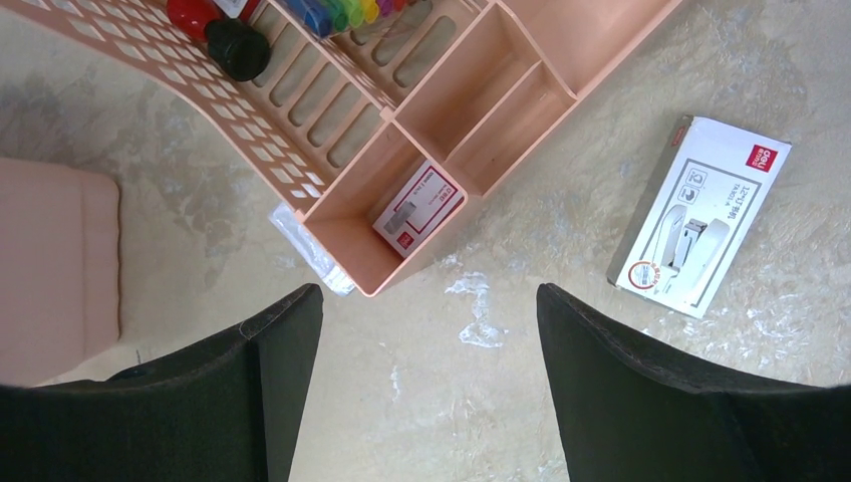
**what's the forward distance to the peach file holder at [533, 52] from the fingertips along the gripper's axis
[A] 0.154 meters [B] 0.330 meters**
A

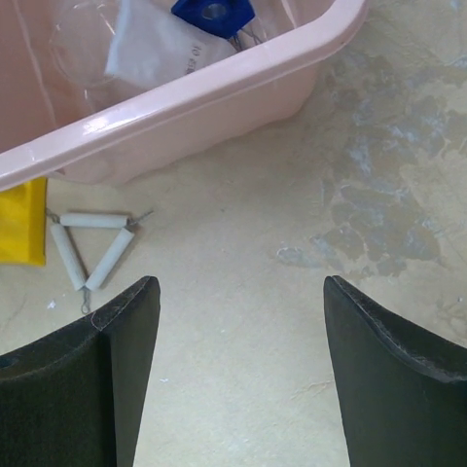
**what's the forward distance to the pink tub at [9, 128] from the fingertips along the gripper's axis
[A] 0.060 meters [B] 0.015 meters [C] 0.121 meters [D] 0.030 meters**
C

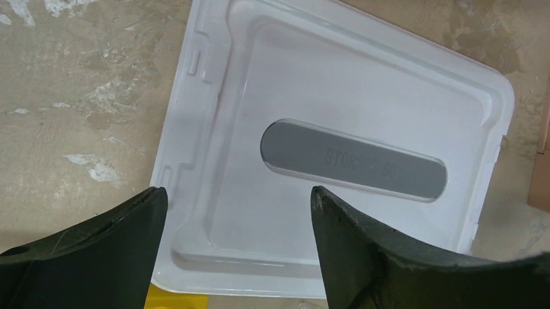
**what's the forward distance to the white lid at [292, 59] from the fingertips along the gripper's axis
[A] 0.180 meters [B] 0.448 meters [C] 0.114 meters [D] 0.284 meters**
C

